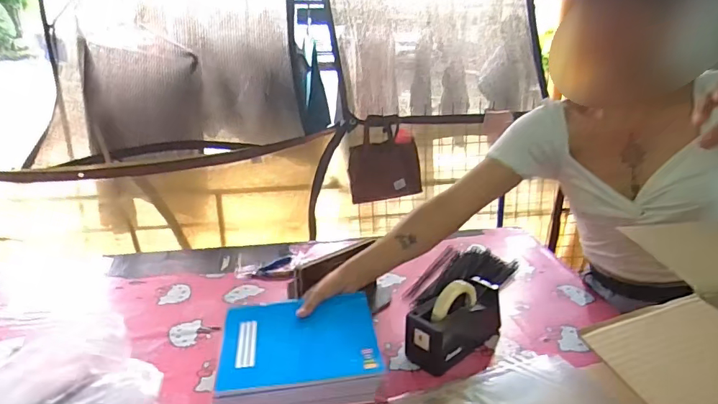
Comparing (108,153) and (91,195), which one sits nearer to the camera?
(108,153)

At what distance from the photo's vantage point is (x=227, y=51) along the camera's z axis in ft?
5.616

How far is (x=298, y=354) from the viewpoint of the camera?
756mm

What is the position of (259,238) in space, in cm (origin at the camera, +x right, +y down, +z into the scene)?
(-38.9, 14.2, 184.5)

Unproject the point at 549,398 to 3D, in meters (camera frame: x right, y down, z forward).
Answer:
(0.306, 0.316, 0.759)

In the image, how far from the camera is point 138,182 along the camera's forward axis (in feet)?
5.761

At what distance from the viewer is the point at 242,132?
5.930ft

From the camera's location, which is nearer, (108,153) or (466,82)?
(108,153)

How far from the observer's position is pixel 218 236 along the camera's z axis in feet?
5.988

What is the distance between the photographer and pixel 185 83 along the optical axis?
1718mm

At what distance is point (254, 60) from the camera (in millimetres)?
1739

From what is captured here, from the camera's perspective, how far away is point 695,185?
0.799m

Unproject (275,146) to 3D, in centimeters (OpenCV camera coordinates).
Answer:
(-31.7, -21.3, 180.3)

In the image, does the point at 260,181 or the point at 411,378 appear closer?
the point at 411,378

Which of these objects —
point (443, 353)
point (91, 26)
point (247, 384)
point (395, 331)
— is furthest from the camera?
point (91, 26)

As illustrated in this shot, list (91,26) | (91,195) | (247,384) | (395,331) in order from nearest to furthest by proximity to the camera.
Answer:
(247,384) → (395,331) → (91,26) → (91,195)

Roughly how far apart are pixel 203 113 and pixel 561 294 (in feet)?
4.480

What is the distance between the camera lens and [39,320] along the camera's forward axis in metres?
0.929

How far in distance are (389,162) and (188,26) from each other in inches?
34.03

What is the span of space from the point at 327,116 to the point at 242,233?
56.1 cm

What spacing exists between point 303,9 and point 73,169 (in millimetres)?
1014

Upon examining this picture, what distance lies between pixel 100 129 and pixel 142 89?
0.208 m

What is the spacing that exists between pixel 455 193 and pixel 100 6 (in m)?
1.391
